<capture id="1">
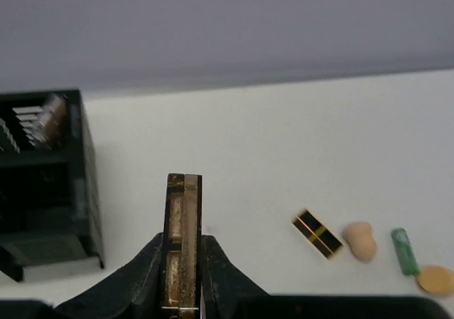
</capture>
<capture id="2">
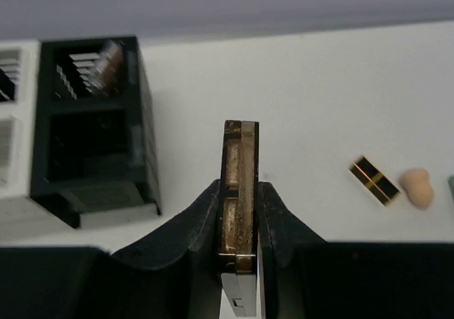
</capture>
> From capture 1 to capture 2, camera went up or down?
down
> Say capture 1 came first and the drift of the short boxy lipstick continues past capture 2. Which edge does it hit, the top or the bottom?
the top
